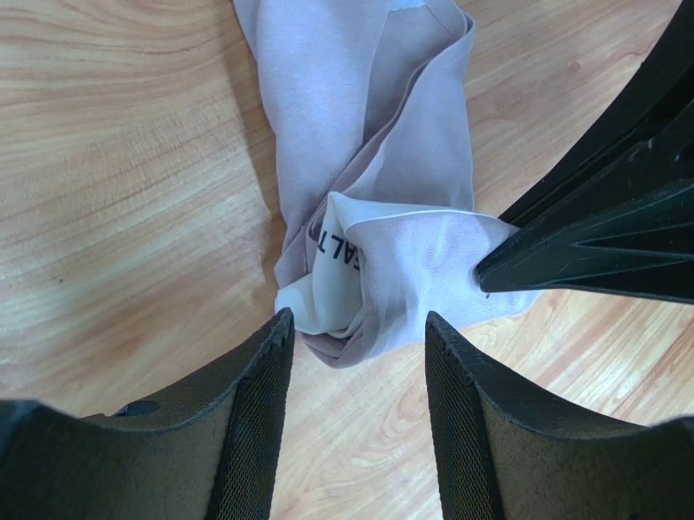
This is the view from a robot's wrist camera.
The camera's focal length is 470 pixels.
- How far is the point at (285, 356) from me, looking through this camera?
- 13.2 cm
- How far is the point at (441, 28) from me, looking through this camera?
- 18.6 cm
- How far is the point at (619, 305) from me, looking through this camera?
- 26.9 cm
